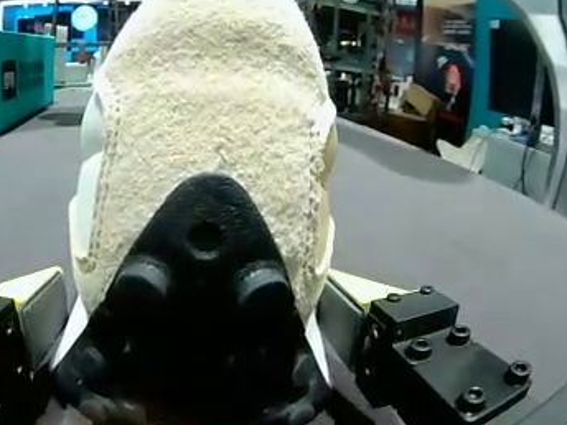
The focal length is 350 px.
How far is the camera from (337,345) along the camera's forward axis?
0.348ft

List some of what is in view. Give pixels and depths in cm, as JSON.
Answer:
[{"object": "beige shoe", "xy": [213, 135], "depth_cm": 5.9}]

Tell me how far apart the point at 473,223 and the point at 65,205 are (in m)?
0.318

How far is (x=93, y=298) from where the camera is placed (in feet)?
0.227

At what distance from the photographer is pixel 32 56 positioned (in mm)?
415

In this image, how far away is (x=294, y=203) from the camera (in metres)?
0.063

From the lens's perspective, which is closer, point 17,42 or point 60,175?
point 60,175

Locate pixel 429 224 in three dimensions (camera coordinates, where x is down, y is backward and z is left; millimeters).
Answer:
(13, -257, -115)

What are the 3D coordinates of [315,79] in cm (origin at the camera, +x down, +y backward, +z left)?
(-2.5, -6.5, -0.7)

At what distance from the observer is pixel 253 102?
0.198ft

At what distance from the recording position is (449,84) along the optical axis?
13.006ft

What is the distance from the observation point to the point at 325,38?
2476 millimetres

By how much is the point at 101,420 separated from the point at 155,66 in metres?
0.092

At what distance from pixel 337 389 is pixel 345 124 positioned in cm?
61.4

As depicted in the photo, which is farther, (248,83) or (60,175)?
(60,175)

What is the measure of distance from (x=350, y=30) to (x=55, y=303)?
9.694 feet

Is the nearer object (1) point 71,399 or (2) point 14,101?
(1) point 71,399

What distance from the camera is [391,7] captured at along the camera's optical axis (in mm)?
2446
